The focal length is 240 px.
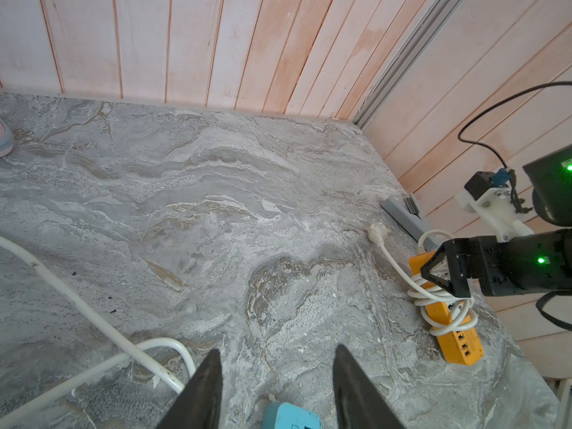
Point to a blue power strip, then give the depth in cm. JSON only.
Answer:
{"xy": [291, 415], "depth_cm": 22.0}

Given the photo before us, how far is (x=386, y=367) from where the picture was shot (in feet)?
1.06

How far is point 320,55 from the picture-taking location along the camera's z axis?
0.52m

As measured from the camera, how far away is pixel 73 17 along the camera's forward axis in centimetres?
29.2

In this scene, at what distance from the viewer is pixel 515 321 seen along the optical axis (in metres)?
0.54

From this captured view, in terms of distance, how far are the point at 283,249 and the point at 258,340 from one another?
0.401 feet

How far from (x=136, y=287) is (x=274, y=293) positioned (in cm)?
15.7

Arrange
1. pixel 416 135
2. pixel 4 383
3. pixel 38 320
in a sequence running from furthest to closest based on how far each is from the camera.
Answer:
pixel 416 135 → pixel 38 320 → pixel 4 383

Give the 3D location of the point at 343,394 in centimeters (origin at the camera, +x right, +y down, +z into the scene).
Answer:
(1.8, 5.4, 7.7)

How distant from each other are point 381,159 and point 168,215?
1.781 feet

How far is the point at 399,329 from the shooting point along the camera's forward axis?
36.9 cm

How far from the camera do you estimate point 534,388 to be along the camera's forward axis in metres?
0.43

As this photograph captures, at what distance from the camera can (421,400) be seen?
32.1cm

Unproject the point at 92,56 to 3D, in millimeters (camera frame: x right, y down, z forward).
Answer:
(-269, -205, 328)

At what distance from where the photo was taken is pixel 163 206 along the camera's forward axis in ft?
1.00

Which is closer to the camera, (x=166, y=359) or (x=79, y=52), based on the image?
(x=166, y=359)

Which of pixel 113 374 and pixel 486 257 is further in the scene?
pixel 486 257

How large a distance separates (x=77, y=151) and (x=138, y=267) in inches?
6.62
